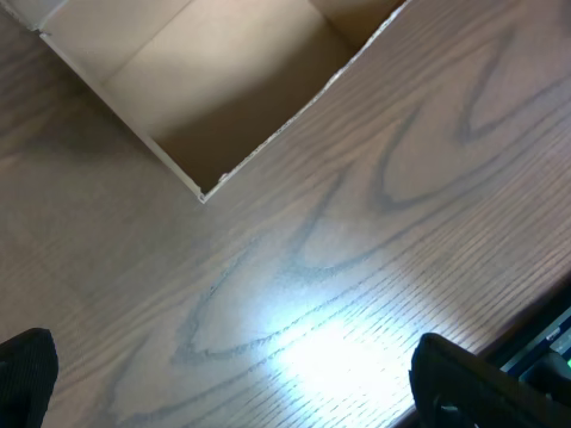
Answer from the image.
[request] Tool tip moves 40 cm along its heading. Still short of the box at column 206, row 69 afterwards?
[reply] No.
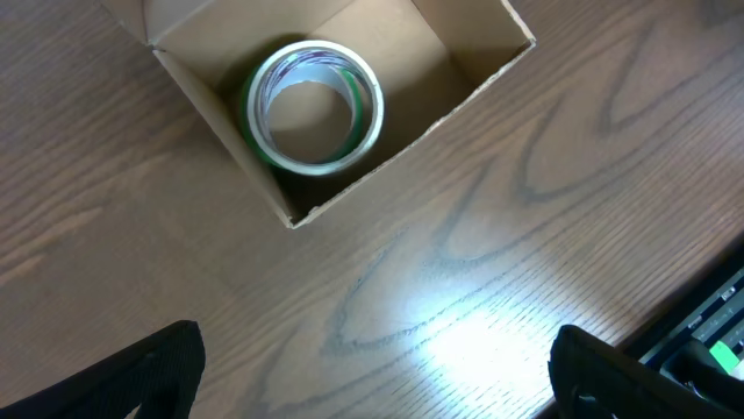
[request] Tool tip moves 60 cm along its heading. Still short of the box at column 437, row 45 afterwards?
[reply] No.
